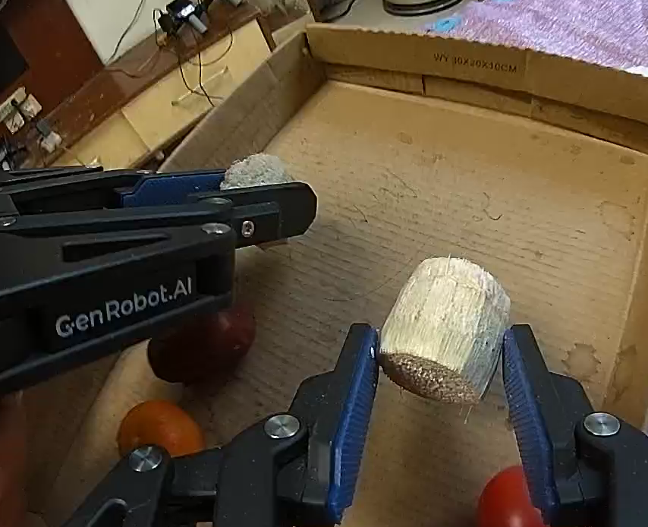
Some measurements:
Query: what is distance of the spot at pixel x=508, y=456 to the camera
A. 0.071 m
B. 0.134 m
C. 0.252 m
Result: B.
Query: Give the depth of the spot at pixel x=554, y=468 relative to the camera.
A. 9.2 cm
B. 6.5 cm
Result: B.
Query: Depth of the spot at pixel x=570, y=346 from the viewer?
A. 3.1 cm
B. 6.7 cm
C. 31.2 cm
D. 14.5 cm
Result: D.
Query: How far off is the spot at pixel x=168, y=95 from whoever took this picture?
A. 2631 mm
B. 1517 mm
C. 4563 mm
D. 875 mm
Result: B.
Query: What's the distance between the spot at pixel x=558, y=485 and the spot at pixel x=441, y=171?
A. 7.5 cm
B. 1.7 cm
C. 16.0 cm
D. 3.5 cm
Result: C.
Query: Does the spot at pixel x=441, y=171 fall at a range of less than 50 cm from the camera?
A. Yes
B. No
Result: A.
